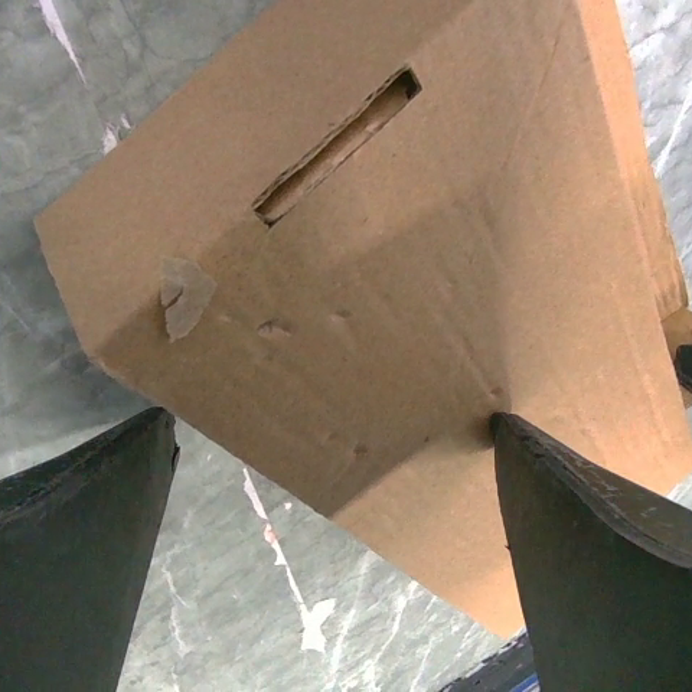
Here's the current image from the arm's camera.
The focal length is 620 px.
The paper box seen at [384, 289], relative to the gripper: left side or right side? Pretty sure it's right.
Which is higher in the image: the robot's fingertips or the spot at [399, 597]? In the image, the robot's fingertips appear higher than the spot at [399, 597].
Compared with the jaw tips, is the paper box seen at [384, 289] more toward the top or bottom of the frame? The paper box seen at [384, 289] is nearer the top of the frame than the jaw tips.
